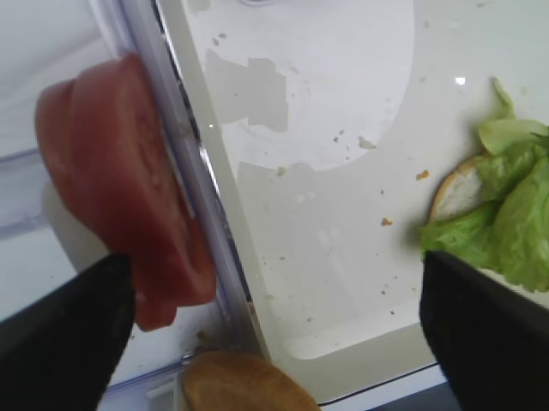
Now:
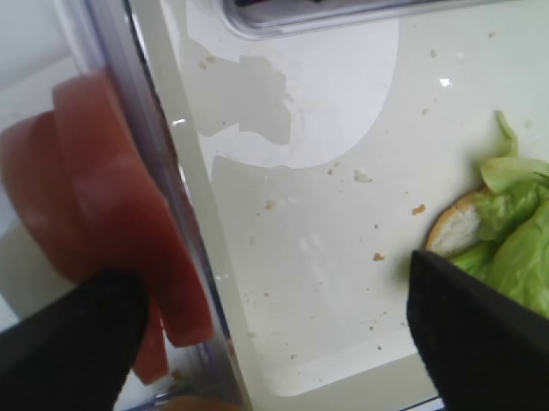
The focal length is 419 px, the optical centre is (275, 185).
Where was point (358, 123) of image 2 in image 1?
[360, 92]
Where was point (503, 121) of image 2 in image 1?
[498, 87]
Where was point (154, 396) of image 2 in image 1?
[182, 357]
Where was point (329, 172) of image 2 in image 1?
[335, 139]
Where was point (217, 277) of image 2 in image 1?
[235, 241]
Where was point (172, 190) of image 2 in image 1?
[192, 158]
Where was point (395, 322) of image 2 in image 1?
[407, 287]
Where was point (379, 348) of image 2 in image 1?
[392, 312]
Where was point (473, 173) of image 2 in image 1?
[473, 138]
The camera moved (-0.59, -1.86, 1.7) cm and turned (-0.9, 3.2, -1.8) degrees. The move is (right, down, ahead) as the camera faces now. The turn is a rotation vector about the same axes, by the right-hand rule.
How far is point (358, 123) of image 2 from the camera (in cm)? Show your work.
Same point in image 1: (360, 92)
Lens distortion: small
Corrected for the turn = (360, 92) rotated by (0.9, -3.2, 1.8) degrees = (339, 88)
Shift in y = 88 − 123 = -35 px
Pixels from centre = 88 − 185 = -97 px
Depth = (focal length × move down − pixels from centre × move ahead) / shift = (419 × (-1.86) − (-97) × 1.7) / (-35) = (-779.34 − (-164.9)) / (-35) = -614.44 / (-35) = 17.6 cm
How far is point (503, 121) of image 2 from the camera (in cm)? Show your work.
Same point in image 1: (498, 87)
Lens distortion: small
Corrected for the turn = (498, 87) rotated by (0.9, -3.2, 1.8) degrees = (473, 89)
Shift in y = 89 − 121 = -32 px
Pixels from centre = 89 − 185 = -96 px
Depth = (focal length × move down − pixels from centre × move ahead) / shift = (419 × (-1.86) − (-96) × 1.7) / (-32) = (-779.34 − (-163.2)) / (-32) = -616.14 / (-32) = 19.3 cm
